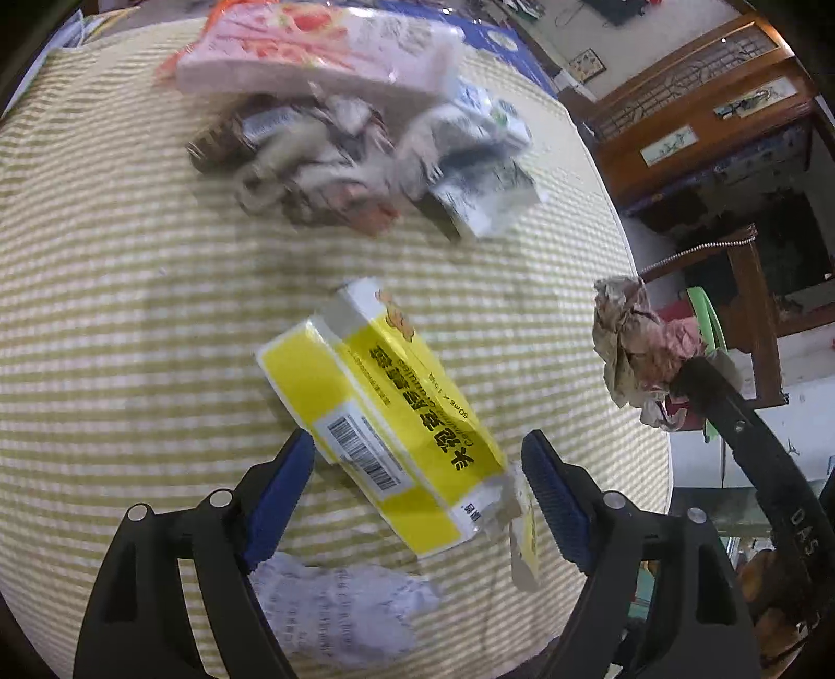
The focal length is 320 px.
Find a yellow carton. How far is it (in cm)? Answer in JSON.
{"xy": [355, 373], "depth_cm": 10.3}
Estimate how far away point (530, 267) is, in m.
0.20
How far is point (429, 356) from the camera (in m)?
0.11
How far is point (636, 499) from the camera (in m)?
0.23
